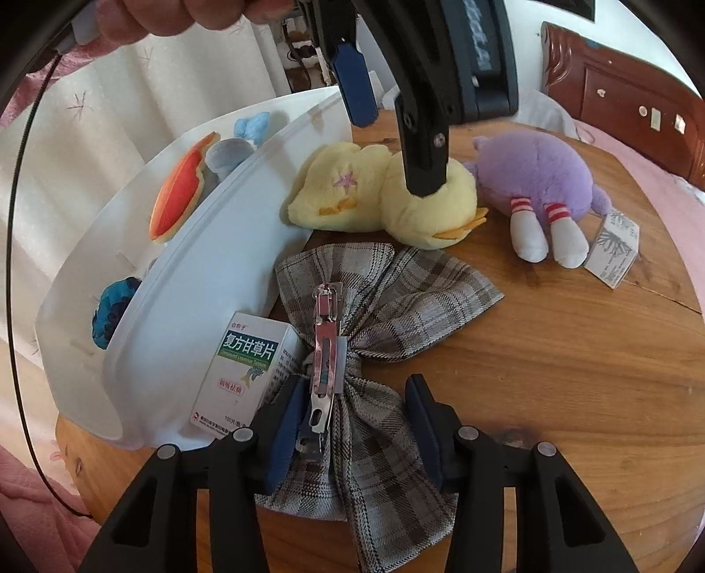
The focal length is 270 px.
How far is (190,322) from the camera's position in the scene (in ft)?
0.32

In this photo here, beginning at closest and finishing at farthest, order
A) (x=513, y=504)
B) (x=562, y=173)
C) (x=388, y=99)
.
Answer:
1. (x=513, y=504)
2. (x=562, y=173)
3. (x=388, y=99)

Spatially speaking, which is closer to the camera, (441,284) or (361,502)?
(361,502)

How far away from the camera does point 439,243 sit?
0.14 meters

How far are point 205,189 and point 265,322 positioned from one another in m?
0.07

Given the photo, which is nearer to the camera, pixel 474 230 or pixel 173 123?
pixel 474 230

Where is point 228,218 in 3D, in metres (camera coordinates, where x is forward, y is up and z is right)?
(0.107, 0.041, -0.057)

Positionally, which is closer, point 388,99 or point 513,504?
point 513,504

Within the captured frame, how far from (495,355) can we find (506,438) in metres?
0.04

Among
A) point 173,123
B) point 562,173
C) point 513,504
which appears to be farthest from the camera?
point 173,123

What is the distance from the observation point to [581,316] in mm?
124

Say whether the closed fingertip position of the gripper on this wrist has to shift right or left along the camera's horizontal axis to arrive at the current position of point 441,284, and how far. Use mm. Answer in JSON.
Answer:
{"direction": "right", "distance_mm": 46}

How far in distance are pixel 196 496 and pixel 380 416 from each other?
0.08 metres

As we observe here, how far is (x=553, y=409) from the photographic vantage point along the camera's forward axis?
103 millimetres

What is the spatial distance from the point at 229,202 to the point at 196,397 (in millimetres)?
89

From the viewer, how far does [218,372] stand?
4.30 inches

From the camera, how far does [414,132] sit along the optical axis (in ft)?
0.27

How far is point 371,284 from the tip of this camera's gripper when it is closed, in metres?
0.05

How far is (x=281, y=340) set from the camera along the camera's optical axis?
11.2cm

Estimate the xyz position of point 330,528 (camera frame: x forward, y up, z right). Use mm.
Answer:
(94, -99, -12)

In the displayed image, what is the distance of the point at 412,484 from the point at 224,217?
0.14 m

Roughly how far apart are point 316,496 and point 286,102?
318 mm

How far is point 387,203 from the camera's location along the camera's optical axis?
13.9cm

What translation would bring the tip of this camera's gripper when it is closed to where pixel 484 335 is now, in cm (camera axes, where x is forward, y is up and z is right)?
(0.3, 2.3, 6.7)

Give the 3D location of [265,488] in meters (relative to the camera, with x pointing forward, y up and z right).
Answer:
(0.061, -0.050, -0.025)

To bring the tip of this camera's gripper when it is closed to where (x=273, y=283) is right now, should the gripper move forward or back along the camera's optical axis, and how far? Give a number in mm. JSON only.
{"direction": "forward", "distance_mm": 28}

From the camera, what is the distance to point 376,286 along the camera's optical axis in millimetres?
136
